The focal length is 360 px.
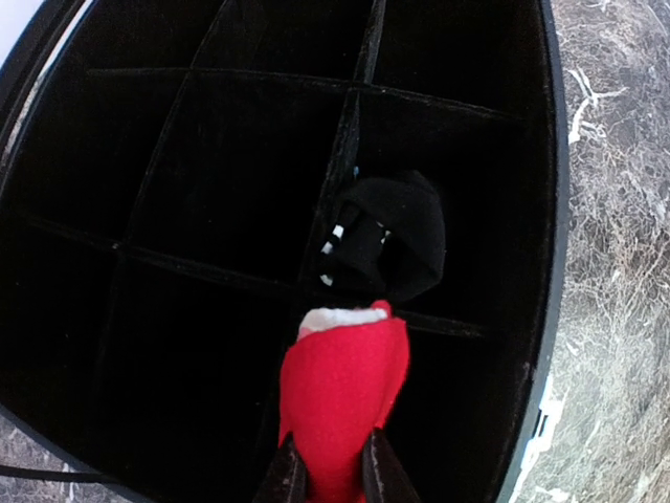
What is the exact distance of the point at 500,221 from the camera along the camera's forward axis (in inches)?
5.46

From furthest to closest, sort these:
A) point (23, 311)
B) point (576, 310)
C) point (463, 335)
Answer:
point (576, 310) > point (23, 311) > point (463, 335)

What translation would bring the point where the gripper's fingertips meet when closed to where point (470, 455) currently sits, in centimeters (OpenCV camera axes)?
(4.9, 1.8, 1.5)

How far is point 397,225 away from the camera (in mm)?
135

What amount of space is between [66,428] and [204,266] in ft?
0.313

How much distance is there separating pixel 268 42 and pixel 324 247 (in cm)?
15.5

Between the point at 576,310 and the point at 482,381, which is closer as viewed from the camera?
the point at 482,381

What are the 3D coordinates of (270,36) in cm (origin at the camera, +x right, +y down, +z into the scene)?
(-3.6, -13.9, 20.1)

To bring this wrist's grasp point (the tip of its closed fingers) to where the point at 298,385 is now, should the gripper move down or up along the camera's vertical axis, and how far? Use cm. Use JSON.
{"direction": "up", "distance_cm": 2.2}

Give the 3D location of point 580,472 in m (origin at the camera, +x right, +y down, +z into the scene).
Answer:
(0.149, 0.128, 0.146)

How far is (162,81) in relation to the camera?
0.150m

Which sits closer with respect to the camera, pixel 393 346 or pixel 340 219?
pixel 393 346

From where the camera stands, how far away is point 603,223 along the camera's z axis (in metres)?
0.171

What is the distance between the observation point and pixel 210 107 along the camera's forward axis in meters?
0.163

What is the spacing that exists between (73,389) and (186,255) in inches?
3.92

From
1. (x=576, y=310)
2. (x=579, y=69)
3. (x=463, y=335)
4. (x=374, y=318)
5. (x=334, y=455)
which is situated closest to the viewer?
(x=334, y=455)

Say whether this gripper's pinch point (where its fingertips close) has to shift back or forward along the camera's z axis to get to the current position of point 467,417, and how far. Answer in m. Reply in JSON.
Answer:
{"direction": "forward", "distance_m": 0.028}

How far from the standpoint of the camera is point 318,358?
8.4cm

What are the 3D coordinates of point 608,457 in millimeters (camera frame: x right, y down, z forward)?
(171, 123, 145)

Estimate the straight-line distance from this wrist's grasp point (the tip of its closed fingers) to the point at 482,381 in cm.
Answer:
6.1

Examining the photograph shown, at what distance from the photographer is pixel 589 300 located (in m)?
0.164

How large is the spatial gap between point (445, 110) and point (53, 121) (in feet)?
0.629

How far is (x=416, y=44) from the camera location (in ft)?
0.611

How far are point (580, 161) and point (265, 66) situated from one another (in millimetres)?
204

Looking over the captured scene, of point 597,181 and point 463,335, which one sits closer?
point 463,335

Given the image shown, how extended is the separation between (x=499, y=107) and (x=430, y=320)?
0.373 ft

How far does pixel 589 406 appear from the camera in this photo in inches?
6.04
